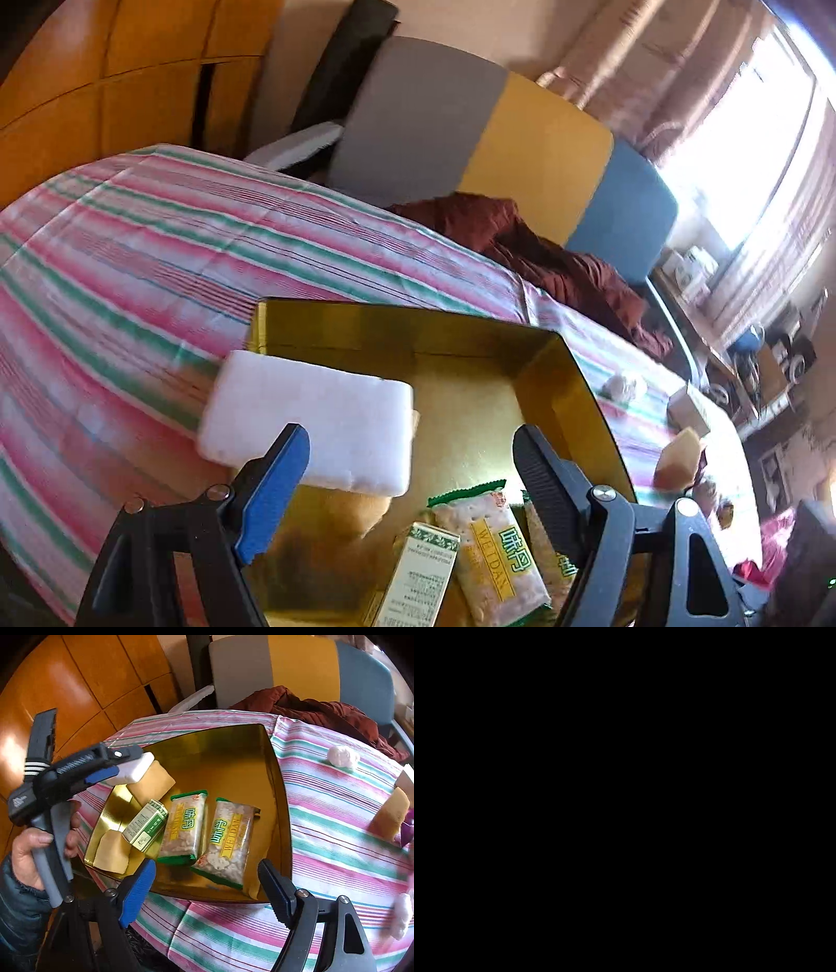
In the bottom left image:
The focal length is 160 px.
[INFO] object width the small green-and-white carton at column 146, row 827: 43 mm
